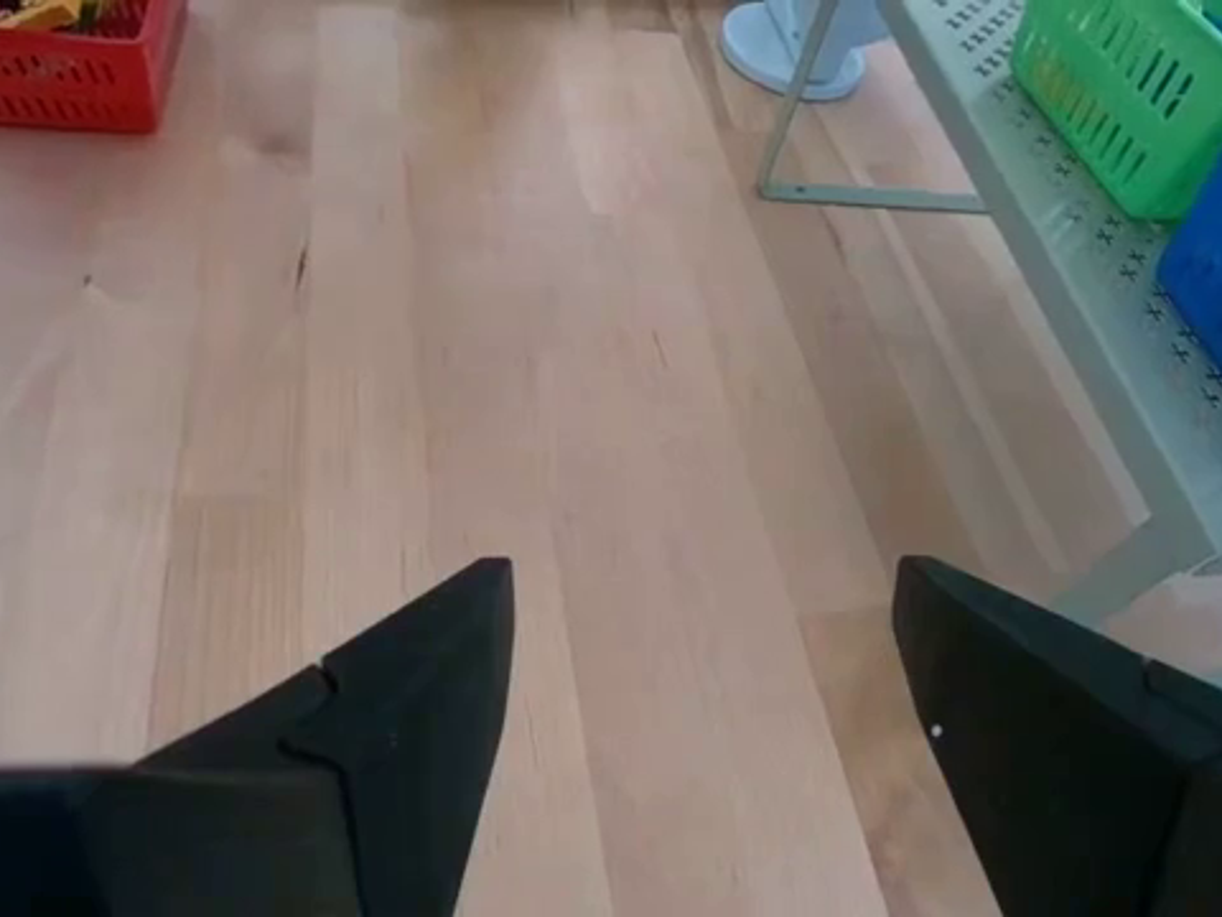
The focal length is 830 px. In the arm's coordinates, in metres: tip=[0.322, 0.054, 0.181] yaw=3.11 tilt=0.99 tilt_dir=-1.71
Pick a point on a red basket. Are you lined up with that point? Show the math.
Red basket: at (57, 80)
Where the gripper would land if lowered straight down: (567, 858)
Error right in the image ~ -0.259 m
Error up in the image ~ 0.313 m
Image right, in the arm's axes = (cos(yaw), sin(yaw)) = (cos(3.11), sin(3.11)) = (-1.000, 0.032)
Image up, in the arm's axes = (-sin(yaw), cos(yaw)) = (-0.032, -1.000)
Move = error right * image right + error up * image up = -0.259 * (-1.000, 0.032) + 0.313 * (-0.032, -1.000) = (0.249, -0.321) m
Target = tip + move = (0.322, 0.054) + (0.249, -0.321) = (0.571, -0.267) m
Length of the move = sqrt(0.249**2 + (-0.321)**2) = 0.406 m
Lined up (within 0.02 m)? 0.406 >= 0.02, so no
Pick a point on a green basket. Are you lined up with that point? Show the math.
Green basket: at (1131, 72)
Where the gripper would land if lowered straight down: (567, 858)
Error right in the image ~ 0.147 m
Error up in the image ~ 0.197 m
Image right, in the arm's axes = (cos(yaw), sin(yaw)) = (cos(3.11), sin(3.11)) = (-1.000, 0.032)
Image up, in the arm's axes = (-sin(yaw), cos(yaw)) = (-0.032, -1.000)
Move = error right * image right + error up * image up = 0.147 * (-1.000, 0.032) + 0.197 * (-0.032, -1.000) = (-0.153, -0.192) m
Target = tip + move = (0.322, 0.054) + (-0.153, -0.192) = (0.169, -0.138) m
Length of the move = sqrt((-0.153)**2 + (-0.192)**2) = 0.246 m
Lined up (within 0.02 m)? 0.246 >= 0.02, so no
